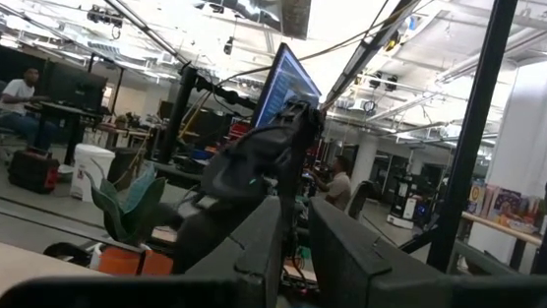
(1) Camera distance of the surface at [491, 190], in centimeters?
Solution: 324.0cm.
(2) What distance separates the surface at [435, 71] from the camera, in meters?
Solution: About 4.725m from the camera.
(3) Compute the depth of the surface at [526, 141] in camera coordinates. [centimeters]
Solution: 351.1cm.
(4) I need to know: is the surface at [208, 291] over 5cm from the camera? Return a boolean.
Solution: False
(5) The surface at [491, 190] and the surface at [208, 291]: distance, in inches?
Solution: I get 153.8in.
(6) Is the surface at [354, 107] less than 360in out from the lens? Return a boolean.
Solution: True
